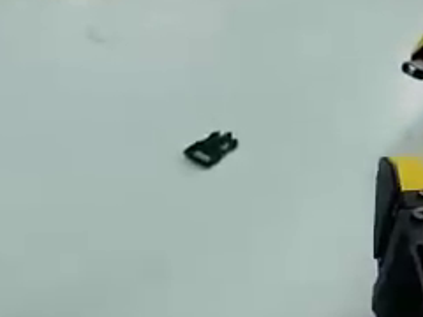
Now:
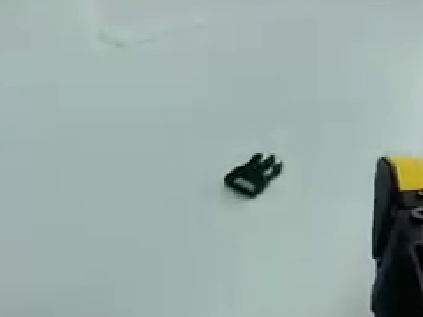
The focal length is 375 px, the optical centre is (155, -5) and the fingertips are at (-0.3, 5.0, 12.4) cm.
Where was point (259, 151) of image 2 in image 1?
[218, 130]
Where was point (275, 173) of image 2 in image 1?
[231, 147]
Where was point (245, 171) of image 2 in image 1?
[204, 146]
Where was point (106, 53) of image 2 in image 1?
[91, 48]
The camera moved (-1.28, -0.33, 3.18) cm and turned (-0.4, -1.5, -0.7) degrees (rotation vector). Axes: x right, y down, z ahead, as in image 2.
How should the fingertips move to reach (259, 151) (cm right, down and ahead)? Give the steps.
In image 1: (218, 130)
Lens distortion: too large to triangulate
Depth by eye ≈ 19.9 cm
Right of the camera ≈ 6.1 cm
Down from the camera ≈ 9.1 cm
From the fingertips = (right, down, depth) − fingertips = (6.1, 9.1, 19.9) − (-0.3, 5.0, 12.4) = (6.4, 4.1, 7.5) cm
Between the fingers? no
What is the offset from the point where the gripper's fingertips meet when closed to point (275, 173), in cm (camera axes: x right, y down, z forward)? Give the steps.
In image 1: (231, 147)
Lens distortion: too large to triangulate
Depth by eye ≈ 17.6 cm
Right of the camera ≈ 6.4 cm
Down from the camera ≈ 9.5 cm
From the fingertips = (right, down, depth) − fingertips = (6.4, 9.5, 17.6) − (-0.3, 5.0, 12.4) = (6.7, 4.5, 5.2) cm
Between the fingers? no
